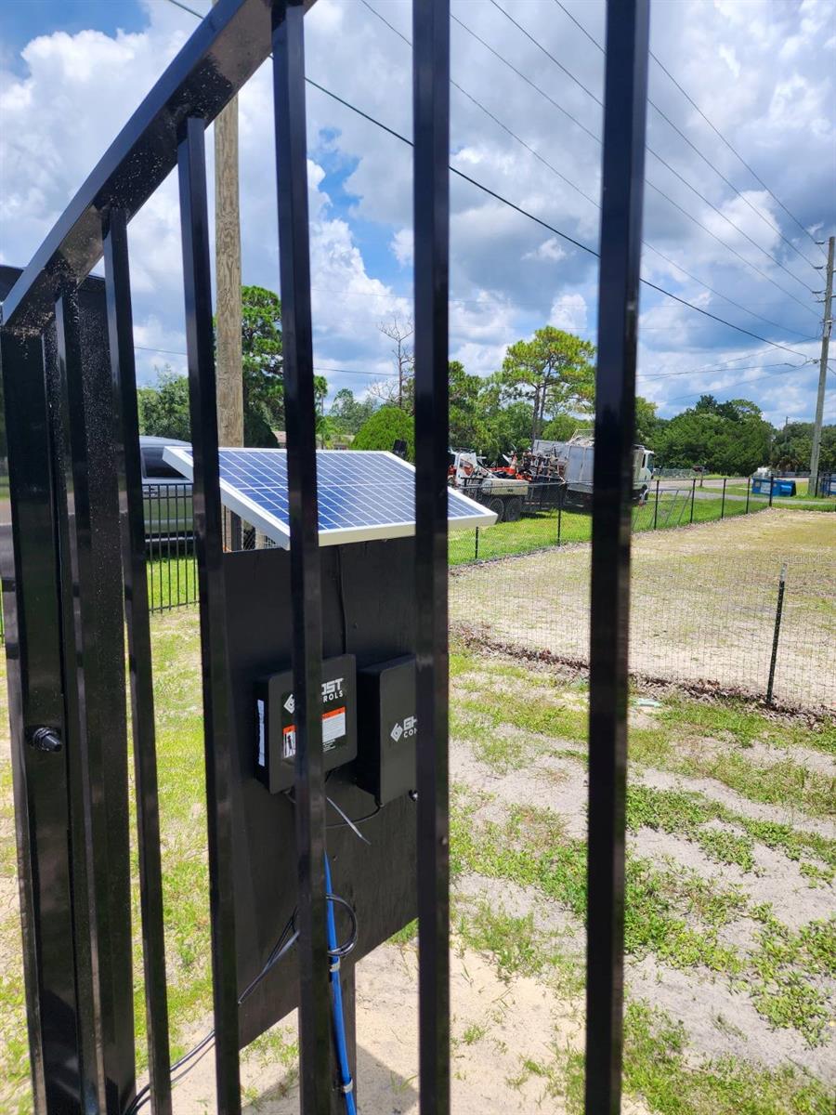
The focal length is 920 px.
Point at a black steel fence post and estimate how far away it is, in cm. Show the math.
Pixel: (137, 658)
Edge pixels: (117, 210), (163, 1113)
Apparent size = √((163 - 117)² + (1113 - 210)²) = 904 px
Physical size ≈ 123.7 cm
Distance from the camera = focal length × physical size / apparent size = 920 × 123.7 / 904 = 125.9 cm
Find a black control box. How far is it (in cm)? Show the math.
Pixel: (386, 729)
Edge pixels: (385, 804), (390, 659)
Apparent size = √((390 - 385)² + (804 - 659)²) = 145 px
Physical size ≈ 30.2 cm
Distance from the camera = focal length × physical size / apparent size = 920 × 30.2 / 145 = 191.6 cm
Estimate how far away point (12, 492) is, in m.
1.513
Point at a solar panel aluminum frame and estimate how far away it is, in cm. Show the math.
Pixel: (327, 535)
Edge pixels: (163, 458), (490, 525)
Apparent size = √((490 - 163)² + (525 - 458)²) = 334 px
Physical size ≈ 66.9 cm
Distance from the camera = focal length × physical size / apparent size = 920 × 66.9 / 334 = 184.3 cm
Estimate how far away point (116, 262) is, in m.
1.244
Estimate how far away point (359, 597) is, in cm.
195.4
